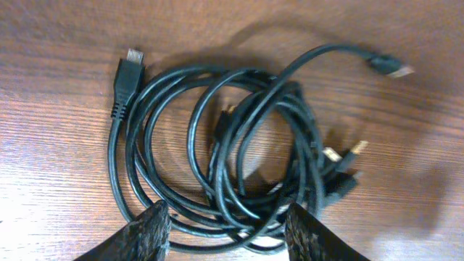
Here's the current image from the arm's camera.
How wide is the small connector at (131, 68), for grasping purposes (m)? 0.016
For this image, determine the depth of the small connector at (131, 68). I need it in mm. 149
